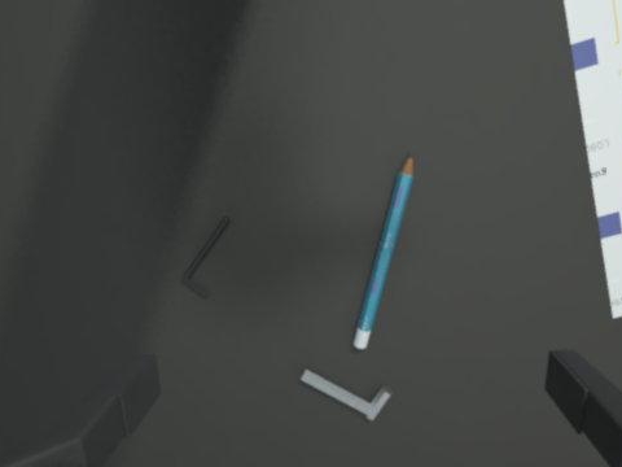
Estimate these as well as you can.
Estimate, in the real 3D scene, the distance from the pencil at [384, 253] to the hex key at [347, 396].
11.9 centimeters
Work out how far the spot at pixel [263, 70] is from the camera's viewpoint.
27.0 centimeters
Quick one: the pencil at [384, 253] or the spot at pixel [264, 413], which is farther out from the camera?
the spot at pixel [264, 413]
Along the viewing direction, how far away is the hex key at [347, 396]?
31.4 centimeters
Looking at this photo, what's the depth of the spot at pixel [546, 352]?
29.5 centimeters
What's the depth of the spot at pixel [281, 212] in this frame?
29.2 centimeters
